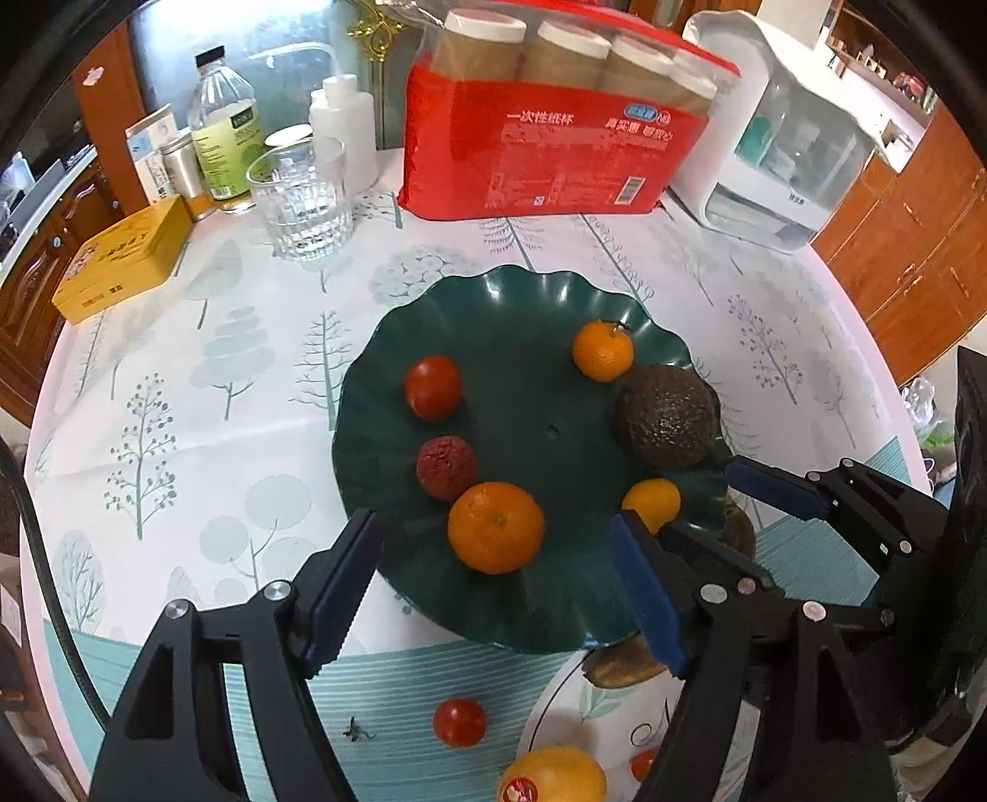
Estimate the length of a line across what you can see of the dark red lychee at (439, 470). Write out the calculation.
Actual size ≈ 3.2 cm
Opposite edges: (420, 486), (470, 447)
Size in pixels = sqrt((470 - 420)^2 + (486 - 447)^2) = 63 px
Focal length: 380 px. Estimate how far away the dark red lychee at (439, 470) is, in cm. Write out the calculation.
Depth = focal length * actual size / size in pixels = 380 * 3.2 / 63 = 19.3 cm
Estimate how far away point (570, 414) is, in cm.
23.1
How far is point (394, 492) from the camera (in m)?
0.191
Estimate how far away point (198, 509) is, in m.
0.180
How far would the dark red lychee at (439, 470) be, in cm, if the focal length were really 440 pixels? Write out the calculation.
Depth = focal length * actual size / size in pixels = 440 * 3.2 / 63 = 22.3 cm
